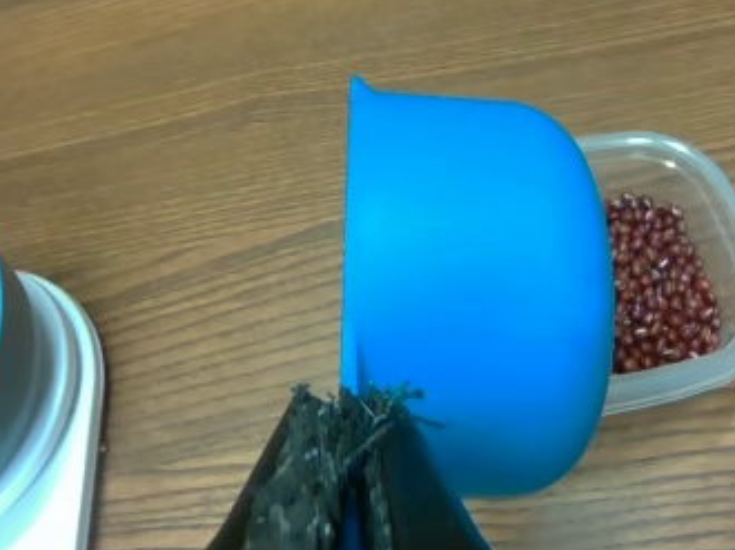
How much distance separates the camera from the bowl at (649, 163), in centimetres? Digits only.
32.6
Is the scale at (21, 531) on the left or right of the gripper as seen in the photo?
left
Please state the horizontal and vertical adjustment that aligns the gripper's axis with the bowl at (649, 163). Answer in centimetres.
right 12.6 and down 6.1
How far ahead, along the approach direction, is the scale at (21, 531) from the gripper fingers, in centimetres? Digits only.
15.2
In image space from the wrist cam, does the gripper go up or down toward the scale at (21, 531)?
down
